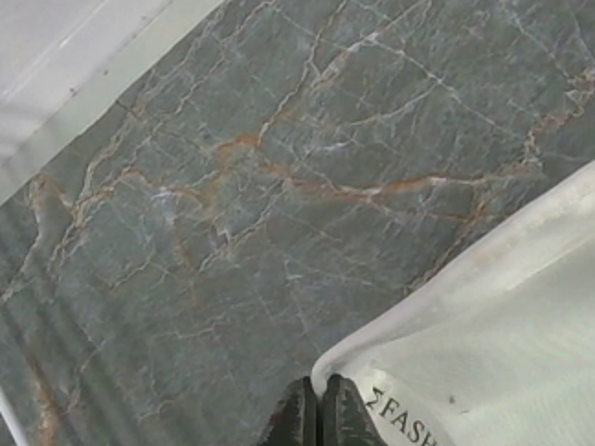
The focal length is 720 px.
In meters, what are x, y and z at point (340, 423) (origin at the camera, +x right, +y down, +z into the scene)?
(0.007, 0.032, 0.114)

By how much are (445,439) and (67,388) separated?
0.413 feet

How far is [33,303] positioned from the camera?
235 mm

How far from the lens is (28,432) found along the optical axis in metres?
0.23

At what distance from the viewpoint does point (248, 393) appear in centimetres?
20.0

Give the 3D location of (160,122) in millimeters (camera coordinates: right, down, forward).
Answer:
(-41, -30, 226)

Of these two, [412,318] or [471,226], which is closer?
[412,318]

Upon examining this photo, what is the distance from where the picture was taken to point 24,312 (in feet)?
0.77

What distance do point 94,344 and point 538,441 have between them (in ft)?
0.45

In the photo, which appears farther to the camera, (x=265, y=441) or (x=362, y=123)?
(x=362, y=123)

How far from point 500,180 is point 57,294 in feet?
0.46

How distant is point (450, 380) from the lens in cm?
16.1

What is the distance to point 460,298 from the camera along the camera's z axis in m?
0.16

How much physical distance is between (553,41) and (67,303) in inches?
6.35

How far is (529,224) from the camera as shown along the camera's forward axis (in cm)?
14.8

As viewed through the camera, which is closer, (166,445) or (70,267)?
(166,445)

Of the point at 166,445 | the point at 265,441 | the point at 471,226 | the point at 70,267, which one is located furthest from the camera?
the point at 70,267

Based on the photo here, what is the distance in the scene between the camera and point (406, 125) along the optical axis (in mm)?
194

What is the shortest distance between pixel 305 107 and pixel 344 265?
0.152 feet

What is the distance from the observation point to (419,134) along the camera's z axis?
19.2 cm

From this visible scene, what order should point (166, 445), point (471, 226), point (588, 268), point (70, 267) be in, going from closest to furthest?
point (588, 268) < point (471, 226) < point (166, 445) < point (70, 267)

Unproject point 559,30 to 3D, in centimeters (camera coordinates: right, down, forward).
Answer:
(6.5, -4.8, 18.2)

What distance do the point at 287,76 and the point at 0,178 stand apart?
0.12m
